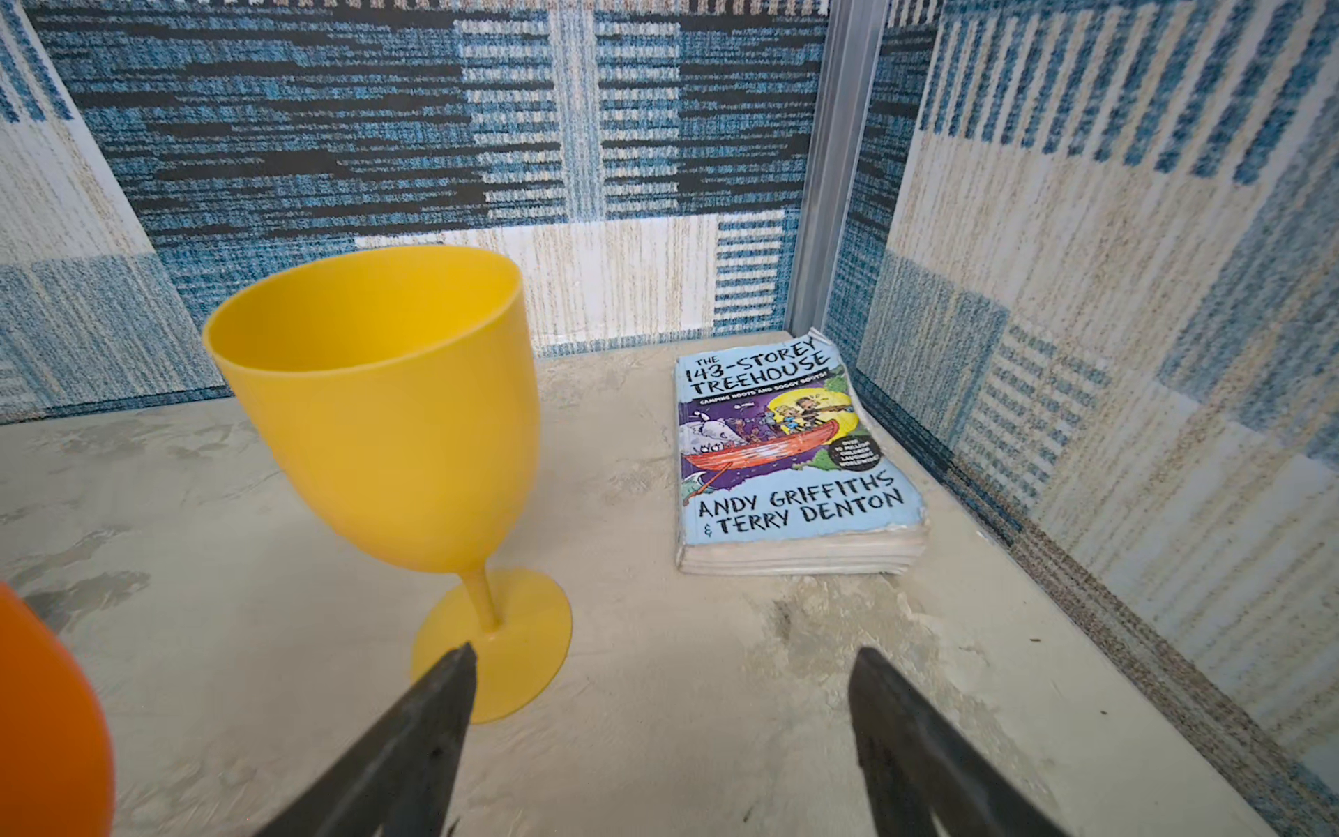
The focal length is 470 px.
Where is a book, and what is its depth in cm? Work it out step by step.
Pixel: (797, 501)
Edge pixels: (679, 454), (882, 452)
Span in pixels = √((882 − 679)² + (454 − 452)²) = 203 px
Physical span ≈ 12.3 cm
Depth = focal length × physical span ÷ span in pixels = 470 × 12.3 ÷ 203 = 28.5 cm
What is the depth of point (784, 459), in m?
0.292
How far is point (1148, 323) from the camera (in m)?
0.232
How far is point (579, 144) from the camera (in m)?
0.401
